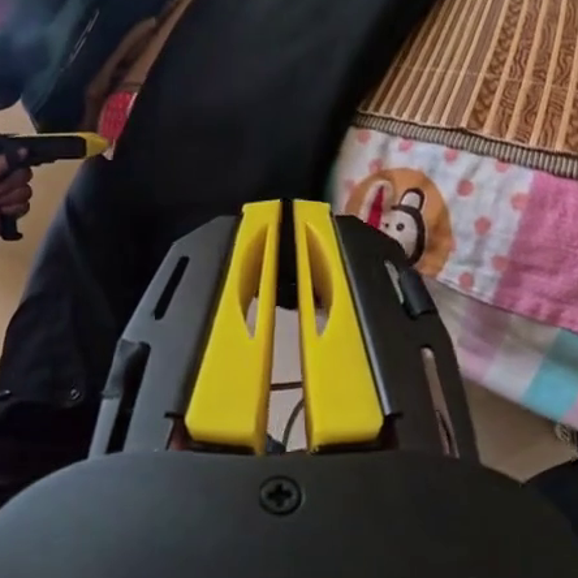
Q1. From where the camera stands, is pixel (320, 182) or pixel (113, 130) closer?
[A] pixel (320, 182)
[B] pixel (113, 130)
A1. A

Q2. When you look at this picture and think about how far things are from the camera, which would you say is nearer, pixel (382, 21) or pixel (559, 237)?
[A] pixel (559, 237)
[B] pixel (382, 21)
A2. A

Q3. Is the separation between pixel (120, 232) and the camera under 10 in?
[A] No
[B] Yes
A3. A

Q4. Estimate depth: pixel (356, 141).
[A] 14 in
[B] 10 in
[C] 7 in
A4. B

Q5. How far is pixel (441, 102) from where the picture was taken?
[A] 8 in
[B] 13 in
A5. A

